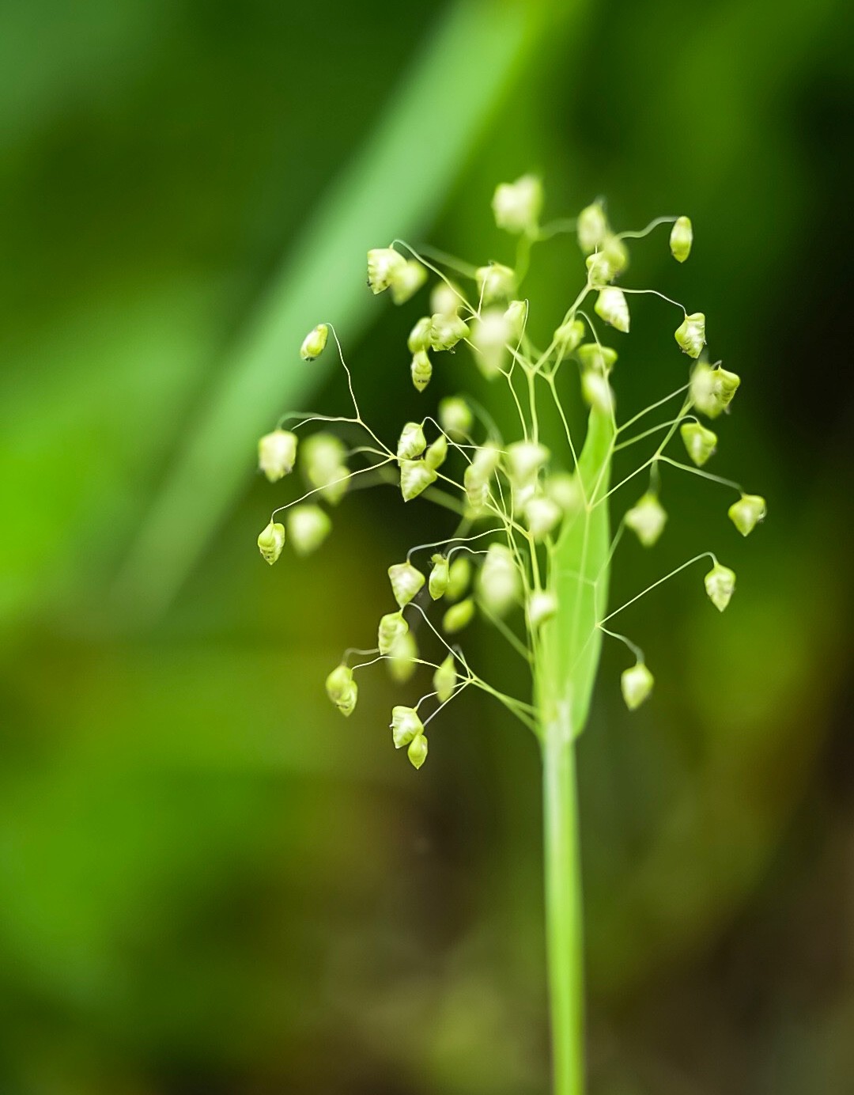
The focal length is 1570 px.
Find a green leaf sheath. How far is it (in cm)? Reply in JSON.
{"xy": [578, 592], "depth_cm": 13.6}
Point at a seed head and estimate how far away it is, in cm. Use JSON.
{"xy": [498, 581], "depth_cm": 11.3}
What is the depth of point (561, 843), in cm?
13.7
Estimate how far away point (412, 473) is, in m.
0.13
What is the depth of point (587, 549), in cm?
13.6
